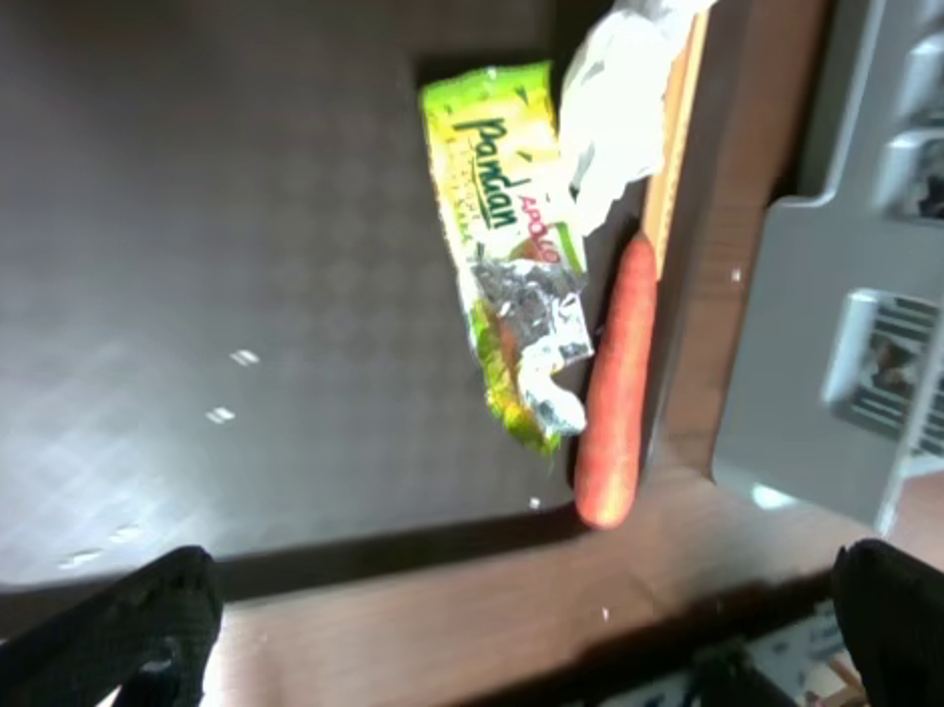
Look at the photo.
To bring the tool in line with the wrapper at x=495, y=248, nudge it left.
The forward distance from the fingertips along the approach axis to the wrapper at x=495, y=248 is 0.169 m.
